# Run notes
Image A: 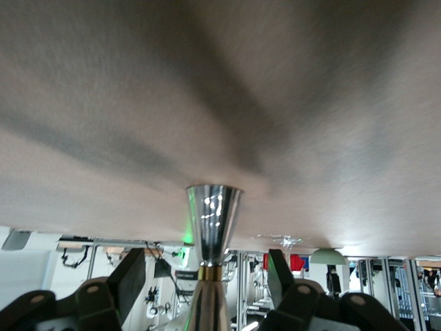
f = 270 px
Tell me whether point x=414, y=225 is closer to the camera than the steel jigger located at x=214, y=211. No.
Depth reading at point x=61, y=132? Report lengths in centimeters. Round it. 10
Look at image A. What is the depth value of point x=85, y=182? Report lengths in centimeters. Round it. 17
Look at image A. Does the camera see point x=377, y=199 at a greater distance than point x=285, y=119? Yes.
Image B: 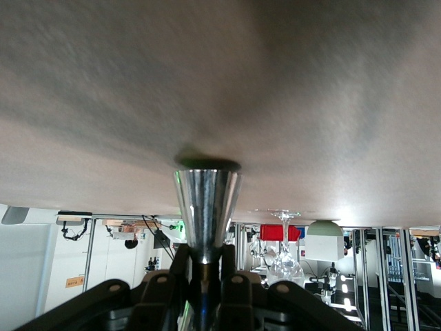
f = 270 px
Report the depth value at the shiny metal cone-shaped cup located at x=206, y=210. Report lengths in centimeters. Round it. 14
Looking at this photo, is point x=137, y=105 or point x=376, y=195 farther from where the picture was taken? point x=376, y=195
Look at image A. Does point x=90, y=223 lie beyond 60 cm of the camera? No.
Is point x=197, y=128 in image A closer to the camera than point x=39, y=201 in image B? Yes.
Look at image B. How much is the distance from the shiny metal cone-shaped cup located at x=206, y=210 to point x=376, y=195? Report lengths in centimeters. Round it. 19
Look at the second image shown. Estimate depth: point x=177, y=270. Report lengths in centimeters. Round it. 13
